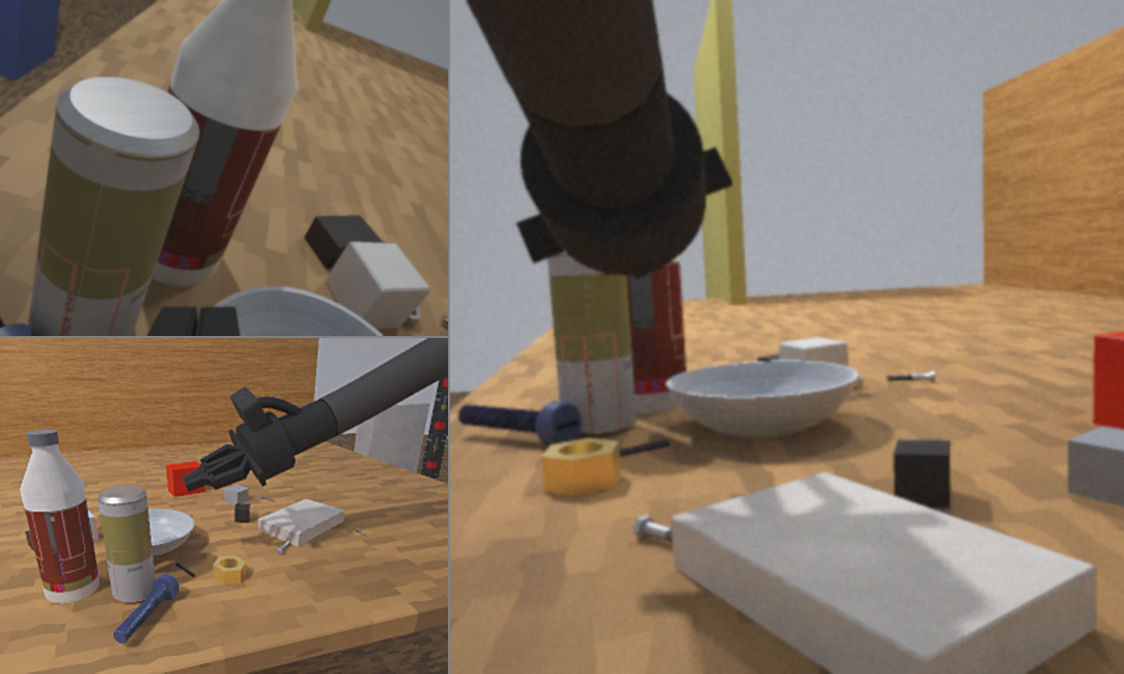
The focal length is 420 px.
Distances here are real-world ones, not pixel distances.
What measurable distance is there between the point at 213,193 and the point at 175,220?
3.0cm

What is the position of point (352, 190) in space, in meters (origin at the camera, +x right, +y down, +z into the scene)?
(0.138, 0.025, 0.450)

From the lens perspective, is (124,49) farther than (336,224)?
Yes

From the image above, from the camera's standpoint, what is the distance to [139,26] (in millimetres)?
673

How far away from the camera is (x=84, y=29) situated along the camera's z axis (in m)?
2.692

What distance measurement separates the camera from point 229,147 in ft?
0.704

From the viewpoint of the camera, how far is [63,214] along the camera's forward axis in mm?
159

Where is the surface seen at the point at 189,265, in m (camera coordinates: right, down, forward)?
(-0.021, 0.060, 0.260)

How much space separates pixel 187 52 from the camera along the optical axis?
0.679 feet

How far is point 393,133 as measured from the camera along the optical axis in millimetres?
646

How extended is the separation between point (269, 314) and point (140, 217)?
122 millimetres

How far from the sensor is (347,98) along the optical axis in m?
0.721

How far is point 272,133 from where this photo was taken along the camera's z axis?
0.736 feet

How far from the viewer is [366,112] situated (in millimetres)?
692

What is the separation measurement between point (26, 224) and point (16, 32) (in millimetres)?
1797

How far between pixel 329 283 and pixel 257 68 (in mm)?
186

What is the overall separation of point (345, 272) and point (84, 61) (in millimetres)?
378

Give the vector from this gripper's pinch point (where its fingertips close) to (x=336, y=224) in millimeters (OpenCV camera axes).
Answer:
(98, 6, 238)

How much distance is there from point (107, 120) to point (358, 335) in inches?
7.52

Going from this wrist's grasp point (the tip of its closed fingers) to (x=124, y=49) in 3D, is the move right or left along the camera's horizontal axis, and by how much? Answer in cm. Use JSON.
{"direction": "left", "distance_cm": 12.9}

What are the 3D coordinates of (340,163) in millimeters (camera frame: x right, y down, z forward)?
(138, -5, 496)
